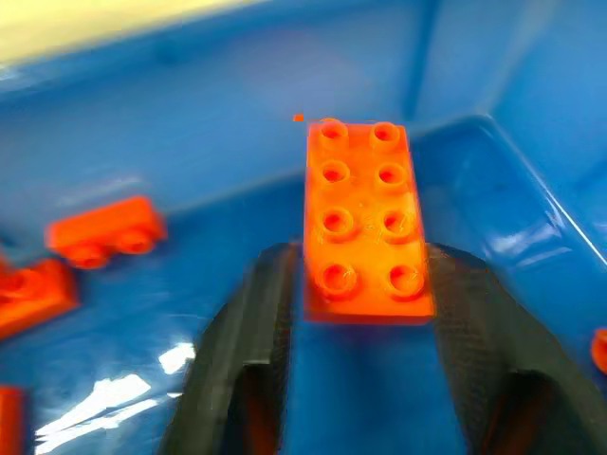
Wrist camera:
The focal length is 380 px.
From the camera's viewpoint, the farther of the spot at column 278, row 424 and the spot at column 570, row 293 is the spot at column 570, row 293.
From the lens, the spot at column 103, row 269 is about 14.4 cm away.
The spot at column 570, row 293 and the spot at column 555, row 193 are 4.0 cm apart.
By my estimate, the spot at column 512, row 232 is 14.4 cm from the camera.
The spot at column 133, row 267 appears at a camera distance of 14.4 cm.
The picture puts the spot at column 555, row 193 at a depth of 14.8 cm.
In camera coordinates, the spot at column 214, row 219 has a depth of 15.0 cm.
